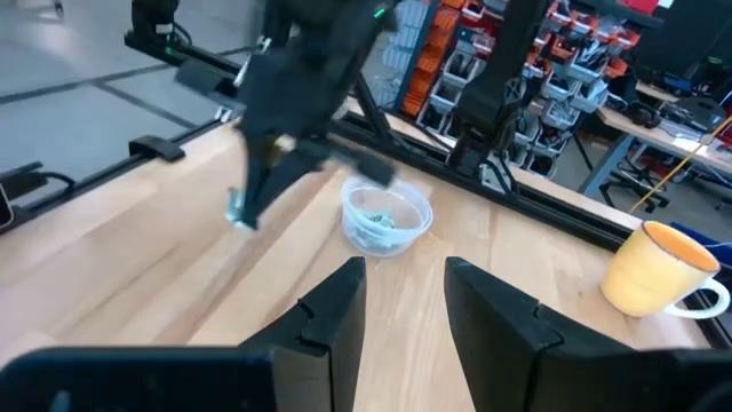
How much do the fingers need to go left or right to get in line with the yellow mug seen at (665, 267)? 0.319 metres to the right
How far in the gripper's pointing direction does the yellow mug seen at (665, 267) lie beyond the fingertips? 0.263 metres
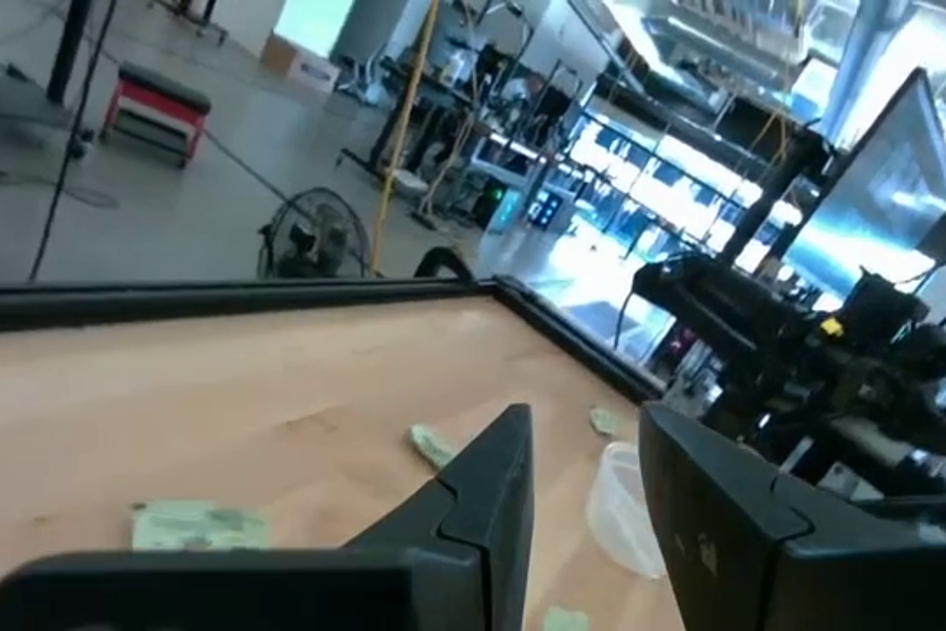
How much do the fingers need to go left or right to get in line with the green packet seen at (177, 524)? 0.170 metres to the left
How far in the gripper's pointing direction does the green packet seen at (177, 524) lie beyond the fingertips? 0.111 metres
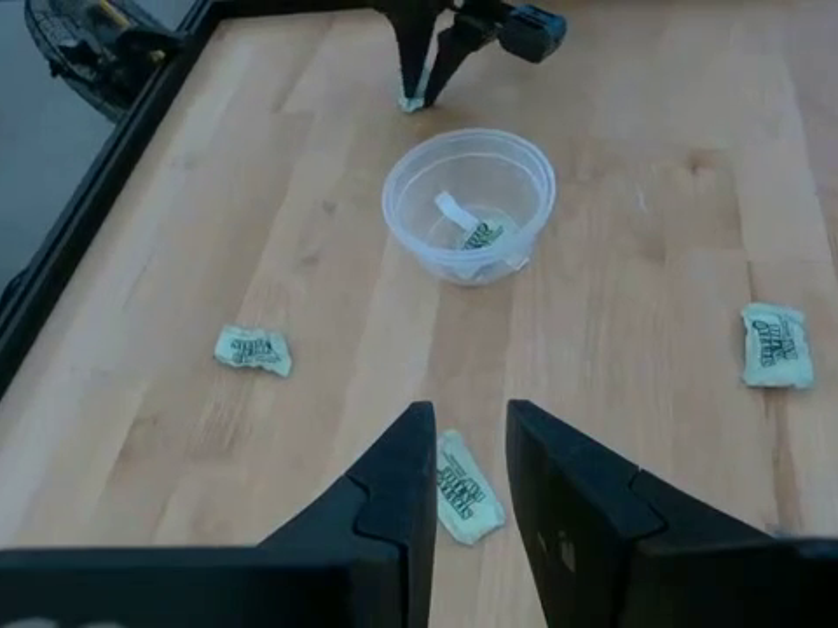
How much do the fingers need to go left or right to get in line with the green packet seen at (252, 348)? 0.118 metres to the left
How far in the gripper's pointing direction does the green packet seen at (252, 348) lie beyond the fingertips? 0.249 metres
